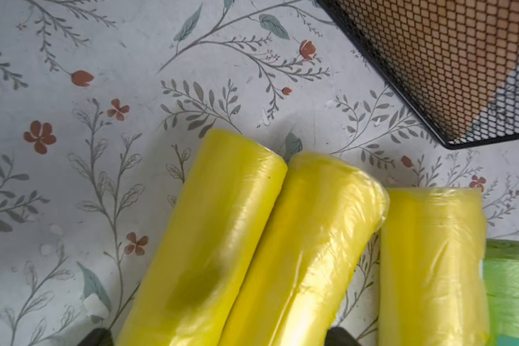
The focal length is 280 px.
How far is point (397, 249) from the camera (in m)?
0.17
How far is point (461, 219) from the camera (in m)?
0.15
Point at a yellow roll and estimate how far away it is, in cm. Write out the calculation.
Pixel: (170, 333)
Edge pixels: (152, 262), (235, 295)
Size in pixels = √((235 − 152)² + (295 − 262)²) = 89 px
True size ≈ 4.5 cm
Distance = focal length × true size / size in pixels = 280 × 4.5 / 89 = 14.2 cm
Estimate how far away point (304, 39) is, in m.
0.18
